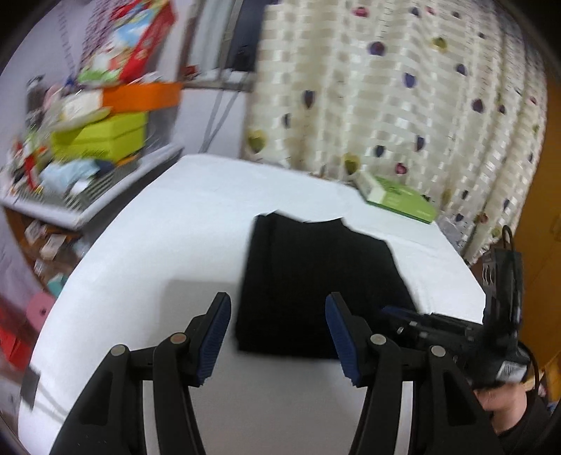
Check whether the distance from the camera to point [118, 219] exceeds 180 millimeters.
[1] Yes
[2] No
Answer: 1
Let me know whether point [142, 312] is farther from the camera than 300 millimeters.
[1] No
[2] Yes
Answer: 1
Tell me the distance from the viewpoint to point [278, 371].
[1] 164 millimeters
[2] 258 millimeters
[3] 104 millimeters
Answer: 1
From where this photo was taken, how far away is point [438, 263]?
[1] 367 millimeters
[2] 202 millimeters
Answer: 1
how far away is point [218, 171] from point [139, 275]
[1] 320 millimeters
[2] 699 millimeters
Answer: 1
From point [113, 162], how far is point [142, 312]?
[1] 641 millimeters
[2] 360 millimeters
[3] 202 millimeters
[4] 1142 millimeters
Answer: 2
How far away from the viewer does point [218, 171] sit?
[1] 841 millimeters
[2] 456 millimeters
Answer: 2
